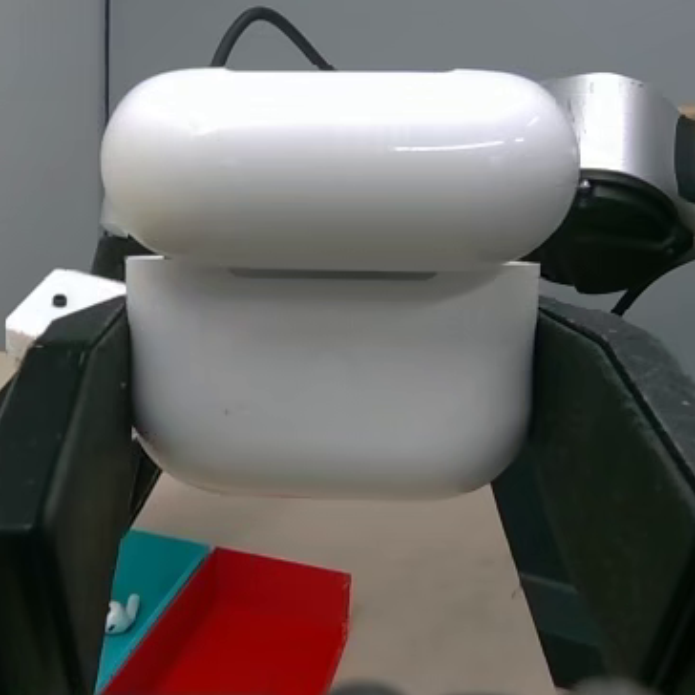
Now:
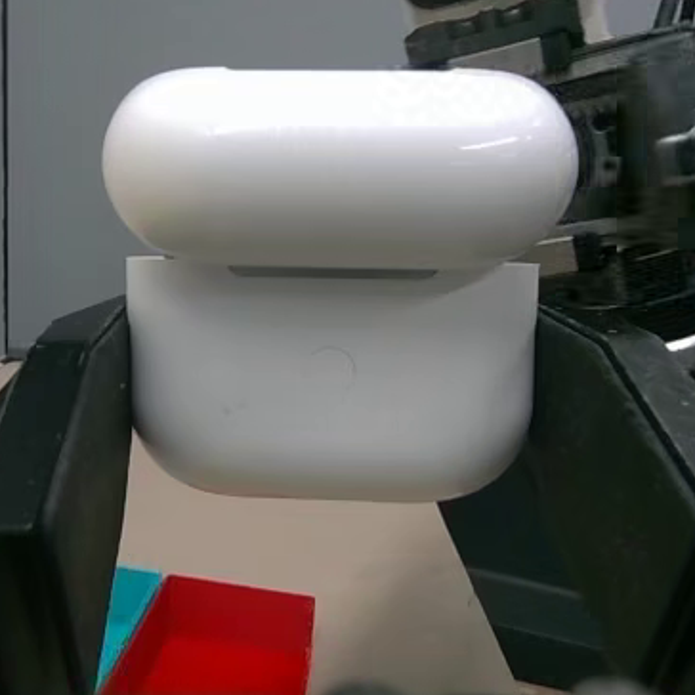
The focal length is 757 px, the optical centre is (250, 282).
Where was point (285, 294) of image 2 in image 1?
moved
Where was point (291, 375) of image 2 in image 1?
moved
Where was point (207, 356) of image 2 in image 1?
moved
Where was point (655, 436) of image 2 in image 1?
on the gripper
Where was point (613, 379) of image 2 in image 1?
on the gripper
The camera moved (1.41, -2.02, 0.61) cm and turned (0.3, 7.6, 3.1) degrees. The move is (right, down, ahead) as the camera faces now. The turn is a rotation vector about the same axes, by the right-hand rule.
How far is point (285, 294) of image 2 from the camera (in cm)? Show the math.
Match in image 1: it moved, so can't triangulate
Estimated depth ≈ 8.7 cm
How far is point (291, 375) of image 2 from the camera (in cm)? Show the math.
Match in image 1: it moved, so can't triangulate
Estimated depth ≈ 8.7 cm
